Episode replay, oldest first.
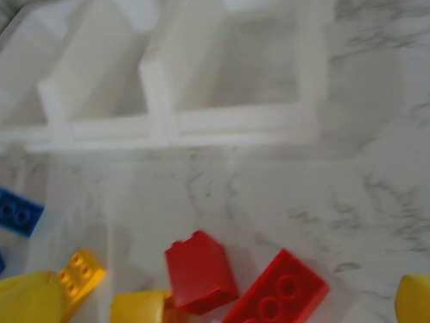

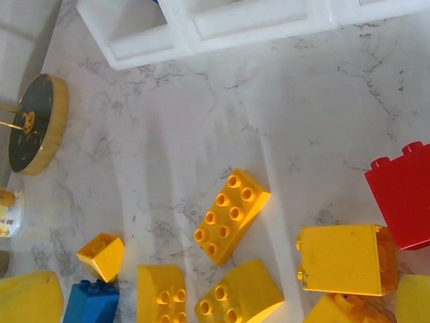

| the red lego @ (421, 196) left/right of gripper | right |
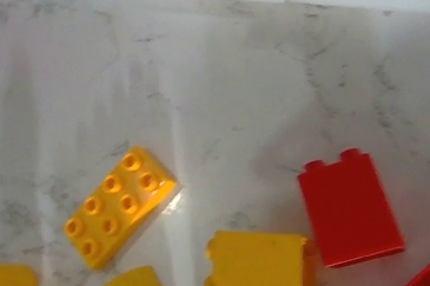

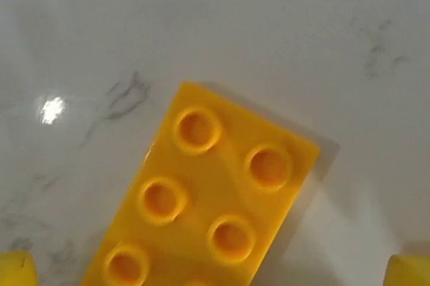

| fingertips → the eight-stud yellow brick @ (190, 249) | 7 millimeters |
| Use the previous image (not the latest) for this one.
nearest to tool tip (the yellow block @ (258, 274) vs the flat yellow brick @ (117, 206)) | the yellow block |
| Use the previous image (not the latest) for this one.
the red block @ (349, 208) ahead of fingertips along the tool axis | 81 millimeters |
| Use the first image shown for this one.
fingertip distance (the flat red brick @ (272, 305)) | 113 millimeters |
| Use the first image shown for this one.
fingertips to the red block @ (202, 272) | 118 millimeters |
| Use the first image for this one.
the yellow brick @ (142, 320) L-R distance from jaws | 53 millimeters left |
